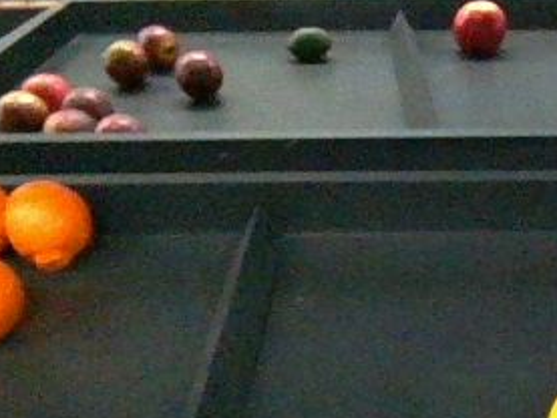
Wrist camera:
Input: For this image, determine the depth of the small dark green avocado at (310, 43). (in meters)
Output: Approximately 1.55m.
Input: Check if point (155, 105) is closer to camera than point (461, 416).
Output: No.
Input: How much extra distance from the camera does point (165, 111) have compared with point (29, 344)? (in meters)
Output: Approximately 0.56m.
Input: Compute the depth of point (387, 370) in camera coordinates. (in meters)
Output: Approximately 0.73m.
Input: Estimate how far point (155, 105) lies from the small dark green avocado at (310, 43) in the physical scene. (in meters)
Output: Approximately 0.33m.
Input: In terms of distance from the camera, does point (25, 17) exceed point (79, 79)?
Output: Yes.
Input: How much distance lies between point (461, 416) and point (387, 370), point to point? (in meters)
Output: Approximately 0.09m.
